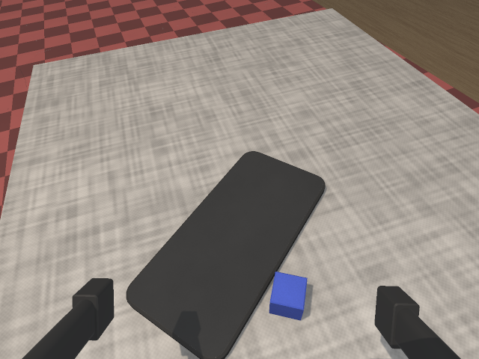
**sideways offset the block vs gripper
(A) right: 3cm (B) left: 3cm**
(A)

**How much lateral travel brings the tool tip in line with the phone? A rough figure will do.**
left: 1cm

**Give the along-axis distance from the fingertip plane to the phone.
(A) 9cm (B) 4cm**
(A)

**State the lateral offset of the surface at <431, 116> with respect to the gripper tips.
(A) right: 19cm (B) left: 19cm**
(A)

